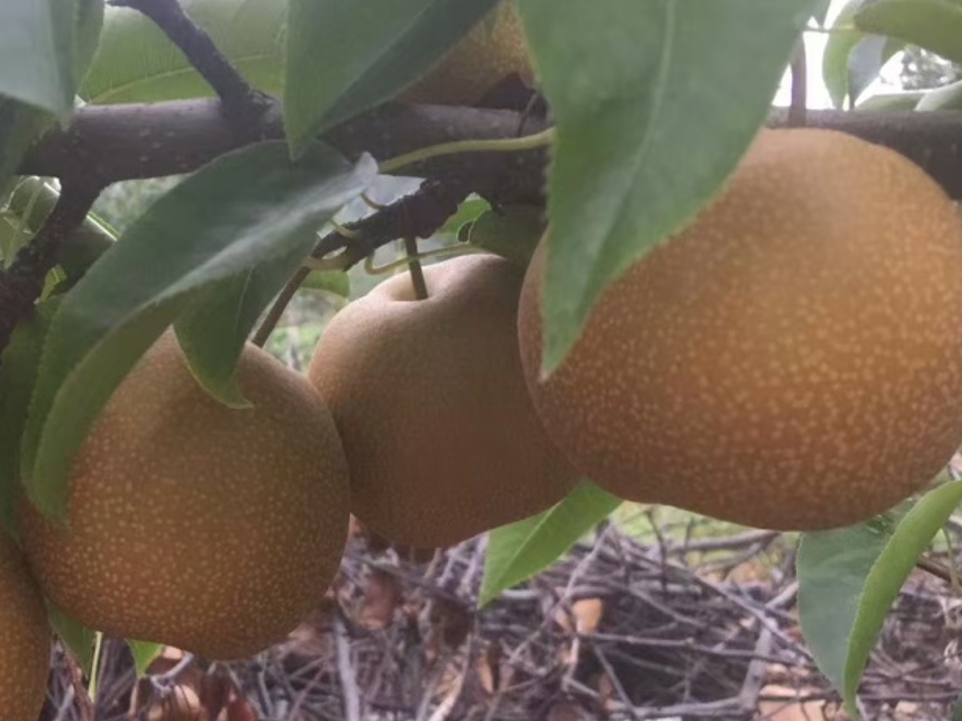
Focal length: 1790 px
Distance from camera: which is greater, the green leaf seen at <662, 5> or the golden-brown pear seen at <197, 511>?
the golden-brown pear
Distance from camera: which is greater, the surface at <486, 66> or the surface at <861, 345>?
the surface at <486, 66>
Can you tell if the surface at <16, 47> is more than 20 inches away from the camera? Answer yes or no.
no
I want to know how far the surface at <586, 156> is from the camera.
about 11.9 inches
